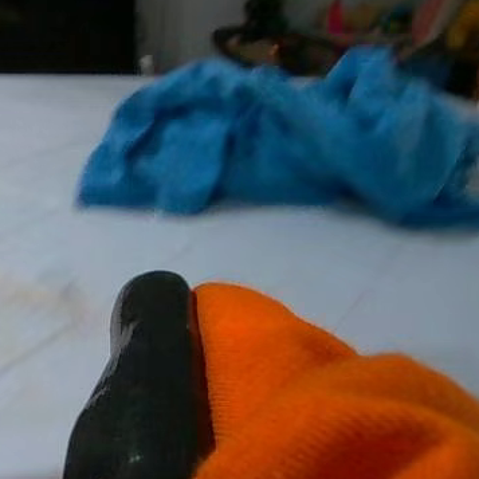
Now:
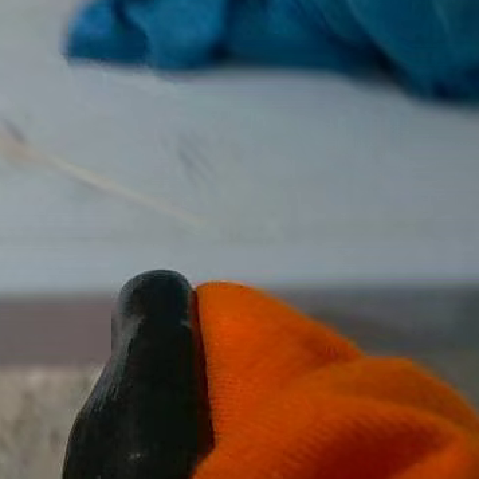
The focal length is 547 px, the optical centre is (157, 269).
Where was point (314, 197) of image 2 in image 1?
[351, 335]
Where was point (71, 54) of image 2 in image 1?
[86, 204]
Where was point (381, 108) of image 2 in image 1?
[366, 239]
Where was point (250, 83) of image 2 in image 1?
[249, 222]
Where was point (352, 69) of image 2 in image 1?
[327, 202]
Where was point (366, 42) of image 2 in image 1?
[341, 183]
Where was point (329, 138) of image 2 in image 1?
[337, 274]
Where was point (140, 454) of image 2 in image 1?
on the gripper
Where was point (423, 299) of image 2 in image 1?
hidden
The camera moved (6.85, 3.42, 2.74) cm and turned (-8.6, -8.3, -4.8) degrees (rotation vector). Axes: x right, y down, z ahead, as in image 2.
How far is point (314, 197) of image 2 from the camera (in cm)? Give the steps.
Match in image 1: (351, 335)
Lens distortion: small
Without the rotation = (351, 335) rotated by (8.6, 8.3, 4.8) degrees = (440, 274)
Parallax in x = 440 − 314 = 126 px
Pixels from centre = 440 − 157 = 283 px
Depth = (focal length × move right − pixels from centre × move ahead) ÷ parallax = (547 × 6.85 − 283 × 2.74) ÷ 126 = (3746.95 − 775.42) ÷ 126 = 2971.53 ÷ 126 = 23.6 cm
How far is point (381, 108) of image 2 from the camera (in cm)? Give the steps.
Match in image 1: (366, 239)
Lens distortion: small
Without the rotation = (366, 239) rotated by (8.6, 8.3, 4.8) degrees = (473, 173)
Parallax in x = 473 − 381 = 92 px
Pixels from centre = 473 − 157 = 316 px
Depth = (focal length × move right − pixels from centre × move ahead) ÷ parallax = (547 × 6.85 − 316 × 2.74) ÷ 92 = (3746.95 − 865.84) ÷ 92 = 2881.11 ÷ 92 = 31.3 cm
